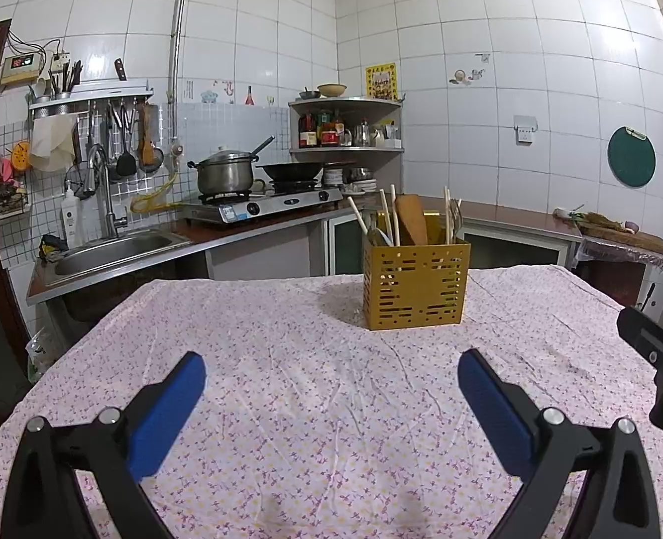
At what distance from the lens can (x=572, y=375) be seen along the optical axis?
11.49 inches

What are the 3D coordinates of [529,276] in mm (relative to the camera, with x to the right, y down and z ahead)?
(462, 19, 608)

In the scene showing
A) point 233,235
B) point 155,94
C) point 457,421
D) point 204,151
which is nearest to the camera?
point 457,421

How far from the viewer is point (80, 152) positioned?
0.885m

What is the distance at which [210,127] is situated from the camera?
1400mm

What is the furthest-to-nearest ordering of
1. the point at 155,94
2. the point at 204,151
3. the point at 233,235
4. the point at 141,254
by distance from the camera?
the point at 204,151
the point at 155,94
the point at 233,235
the point at 141,254

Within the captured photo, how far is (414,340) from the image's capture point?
41.7 cm

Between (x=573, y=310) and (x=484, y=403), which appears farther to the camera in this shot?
(x=573, y=310)

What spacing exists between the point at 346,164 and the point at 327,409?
200.2 centimetres

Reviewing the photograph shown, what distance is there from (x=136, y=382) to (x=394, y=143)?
195.0 cm

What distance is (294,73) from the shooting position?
1.725 m

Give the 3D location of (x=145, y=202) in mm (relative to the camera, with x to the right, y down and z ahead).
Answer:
(-851, -300, 1194)

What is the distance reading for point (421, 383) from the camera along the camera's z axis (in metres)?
0.330

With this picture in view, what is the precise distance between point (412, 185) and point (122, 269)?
178.4 cm

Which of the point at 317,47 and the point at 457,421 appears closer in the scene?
the point at 457,421

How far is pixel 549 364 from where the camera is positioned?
325 millimetres

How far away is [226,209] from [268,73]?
110.9 centimetres

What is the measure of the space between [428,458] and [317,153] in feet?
6.494

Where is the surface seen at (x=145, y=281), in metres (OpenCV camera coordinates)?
(-0.608, 0.044, 0.869)

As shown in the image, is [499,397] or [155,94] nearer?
[499,397]

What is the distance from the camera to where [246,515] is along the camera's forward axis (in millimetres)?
175

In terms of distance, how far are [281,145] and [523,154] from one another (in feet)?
4.885

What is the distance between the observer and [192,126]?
1.318 m
